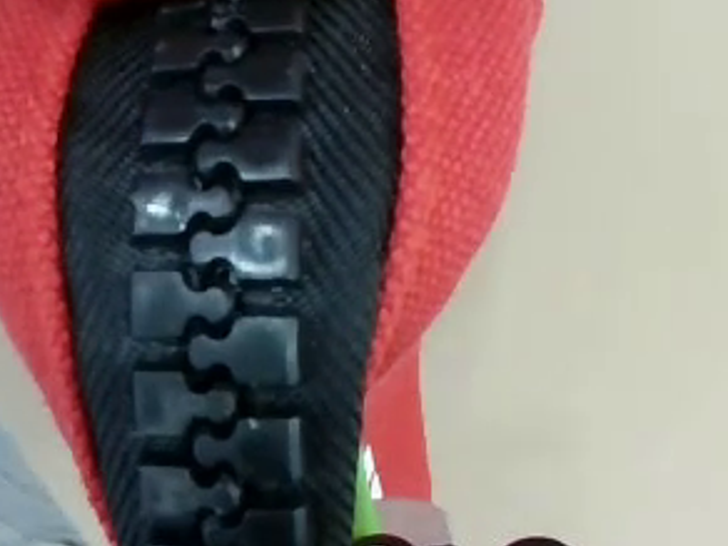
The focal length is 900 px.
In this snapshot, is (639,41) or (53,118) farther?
(639,41)

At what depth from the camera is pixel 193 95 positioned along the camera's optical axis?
0.072 metres

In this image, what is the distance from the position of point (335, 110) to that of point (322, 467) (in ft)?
0.096

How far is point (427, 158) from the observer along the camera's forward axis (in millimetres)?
78

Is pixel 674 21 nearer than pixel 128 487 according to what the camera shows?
No

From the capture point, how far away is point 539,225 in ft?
1.012

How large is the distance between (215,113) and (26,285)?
25 mm

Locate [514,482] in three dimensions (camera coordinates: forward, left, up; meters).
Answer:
(0.373, -0.065, -0.088)

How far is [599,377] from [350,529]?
11.30 inches

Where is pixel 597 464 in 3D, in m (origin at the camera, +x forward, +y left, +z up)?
(0.373, -0.100, -0.082)

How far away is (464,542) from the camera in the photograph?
39.2 cm

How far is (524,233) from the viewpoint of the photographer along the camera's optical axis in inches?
12.17

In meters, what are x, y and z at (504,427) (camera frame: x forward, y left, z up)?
(0.356, -0.057, -0.062)

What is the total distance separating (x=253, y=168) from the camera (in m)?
0.069

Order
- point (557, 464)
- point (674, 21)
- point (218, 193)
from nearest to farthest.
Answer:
1. point (218, 193)
2. point (674, 21)
3. point (557, 464)

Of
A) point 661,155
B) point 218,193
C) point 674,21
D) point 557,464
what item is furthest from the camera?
point 557,464

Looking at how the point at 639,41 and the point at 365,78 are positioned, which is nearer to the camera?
the point at 365,78

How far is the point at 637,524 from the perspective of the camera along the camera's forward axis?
396 mm

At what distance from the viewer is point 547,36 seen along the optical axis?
0.896ft

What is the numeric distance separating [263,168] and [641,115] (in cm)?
24.6

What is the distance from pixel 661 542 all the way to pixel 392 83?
38.5cm

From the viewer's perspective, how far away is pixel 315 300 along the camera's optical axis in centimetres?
6.9

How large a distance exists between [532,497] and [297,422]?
1.087ft
